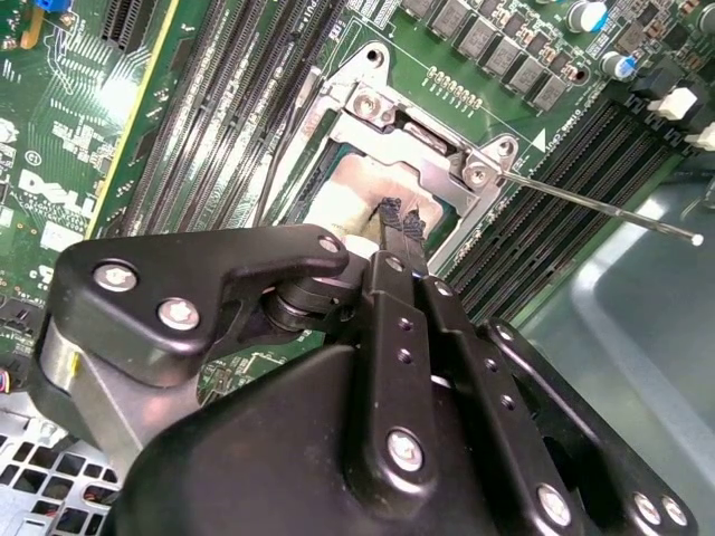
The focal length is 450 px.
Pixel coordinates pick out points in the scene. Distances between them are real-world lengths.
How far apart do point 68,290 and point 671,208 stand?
0.634 feet

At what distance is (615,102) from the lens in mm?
144

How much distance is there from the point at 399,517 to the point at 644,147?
158 millimetres

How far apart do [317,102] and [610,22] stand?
96 mm

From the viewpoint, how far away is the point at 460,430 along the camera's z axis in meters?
0.082

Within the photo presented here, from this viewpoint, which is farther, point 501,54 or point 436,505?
point 501,54

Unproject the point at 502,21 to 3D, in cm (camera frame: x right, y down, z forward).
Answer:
(4.5, -7.5, 13.5)

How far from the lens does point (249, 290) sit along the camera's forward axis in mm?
94

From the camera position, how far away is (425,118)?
143 mm

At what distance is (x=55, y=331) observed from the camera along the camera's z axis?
0.070 m

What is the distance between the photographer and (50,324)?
0.233ft

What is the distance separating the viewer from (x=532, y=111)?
0.151 meters

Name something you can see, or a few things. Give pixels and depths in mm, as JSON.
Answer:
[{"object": "cover", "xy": [441, 156], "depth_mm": 152}, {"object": "cpu", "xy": [360, 184], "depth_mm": 154}, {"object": "thin locking lever", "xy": [592, 206], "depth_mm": 118}]

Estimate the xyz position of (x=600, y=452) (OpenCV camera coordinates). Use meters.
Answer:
(0.050, 0.038, 0.089)

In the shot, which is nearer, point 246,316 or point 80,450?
point 246,316

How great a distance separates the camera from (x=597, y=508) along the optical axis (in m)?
0.082

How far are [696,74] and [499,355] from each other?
5.04 inches

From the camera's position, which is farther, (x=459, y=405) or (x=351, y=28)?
(x=351, y=28)
